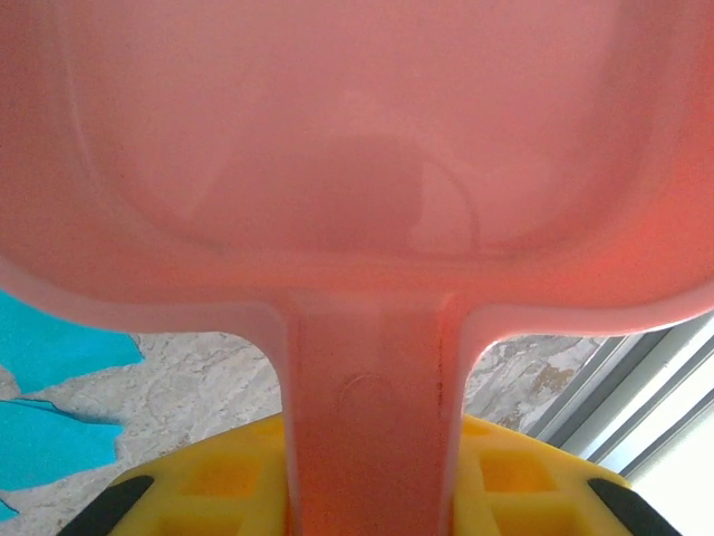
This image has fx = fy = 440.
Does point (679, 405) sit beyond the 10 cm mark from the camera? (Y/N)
Y
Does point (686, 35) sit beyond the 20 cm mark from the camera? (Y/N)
N
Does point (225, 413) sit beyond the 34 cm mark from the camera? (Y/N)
N
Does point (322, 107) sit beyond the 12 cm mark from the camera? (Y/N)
N
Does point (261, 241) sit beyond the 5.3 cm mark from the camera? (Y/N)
Y
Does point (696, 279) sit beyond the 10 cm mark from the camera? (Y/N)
N
